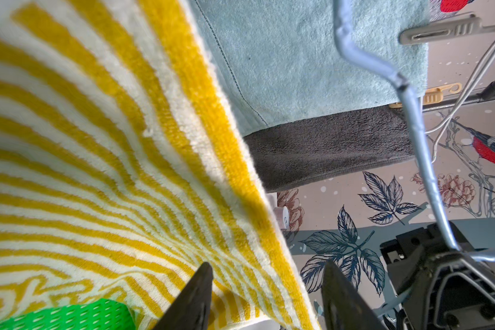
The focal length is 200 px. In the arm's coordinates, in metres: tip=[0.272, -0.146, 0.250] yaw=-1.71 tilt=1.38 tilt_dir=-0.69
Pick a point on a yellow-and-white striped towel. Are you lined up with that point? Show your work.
Yellow-and-white striped towel: at (123, 192)
Where the gripper would land if lowered straight down: (28, 273)
Error right in the image ~ -0.017 m (measured in the arm's xy plane; from this camera angle, the point appears right of the landing spot)
Error up in the image ~ 0.042 m
Image right, in the arm's axes = (cos(yaw), sin(yaw)) = (cos(-1.71), sin(-1.71)) = (-0.139, -0.990)
Image up, in the arm's axes = (-sin(yaw), cos(yaw)) = (0.990, -0.139)
Move = error right * image right + error up * image up = -0.017 * (-0.139, -0.990) + 0.042 * (0.990, -0.139) = (0.044, 0.011) m
Goal = tip + move = (0.272, -0.146) + (0.044, 0.011) = (0.316, -0.135) m
Distance to move = sqrt(0.044**2 + 0.011**2) = 0.045 m
Lined up (within 0.02 m)? 0.045 >= 0.02, so no
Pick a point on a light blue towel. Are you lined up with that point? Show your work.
Light blue towel: at (265, 22)
Where the gripper would land if lowered straight down: (28, 273)
Error right in the image ~ 0.018 m
Error up in the image ~ 0.231 m
Image right, in the arm's axes = (cos(yaw), sin(yaw)) = (cos(-1.71), sin(-1.71)) = (-0.139, -0.990)
Image up, in the arm's axes = (-sin(yaw), cos(yaw)) = (0.990, -0.139)
Move = error right * image right + error up * image up = 0.018 * (-0.139, -0.990) + 0.231 * (0.990, -0.139) = (0.226, -0.050) m
Goal = tip + move = (0.272, -0.146) + (0.226, -0.050) = (0.498, -0.196) m
Distance to move = sqrt(0.226**2 + (-0.050)**2) = 0.231 m
Lined up (within 0.02 m)? 0.231 >= 0.02, so no
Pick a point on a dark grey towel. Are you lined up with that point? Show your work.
Dark grey towel: at (302, 151)
Where the gripper would land if lowered straight down: (28, 273)
Error right in the image ~ 0.182 m
Error up in the image ~ 0.163 m
Image right, in the arm's axes = (cos(yaw), sin(yaw)) = (cos(-1.71), sin(-1.71)) = (-0.139, -0.990)
Image up, in the arm's axes = (-sin(yaw), cos(yaw)) = (0.990, -0.139)
Move = error right * image right + error up * image up = 0.182 * (-0.139, -0.990) + 0.163 * (0.990, -0.139) = (0.136, -0.203) m
Goal = tip + move = (0.272, -0.146) + (0.136, -0.203) = (0.408, -0.349) m
Distance to move = sqrt(0.136**2 + (-0.203)**2) = 0.244 m
Lined up (within 0.02 m)? 0.244 >= 0.02, so no
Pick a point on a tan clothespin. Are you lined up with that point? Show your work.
Tan clothespin: at (434, 93)
Where the gripper would land if lowered straight down: (28, 273)
Error right in the image ~ 0.143 m
Error up in the image ~ 0.183 m
Image right, in the arm's axes = (cos(yaw), sin(yaw)) = (cos(-1.71), sin(-1.71)) = (-0.139, -0.990)
Image up, in the arm's axes = (-sin(yaw), cos(yaw)) = (0.990, -0.139)
Move = error right * image right + error up * image up = 0.143 * (-0.139, -0.990) + 0.183 * (0.990, -0.139) = (0.161, -0.167) m
Goal = tip + move = (0.272, -0.146) + (0.161, -0.167) = (0.433, -0.313) m
Distance to move = sqrt(0.161**2 + (-0.167)**2) = 0.232 m
Lined up (within 0.02 m)? 0.232 >= 0.02, so no
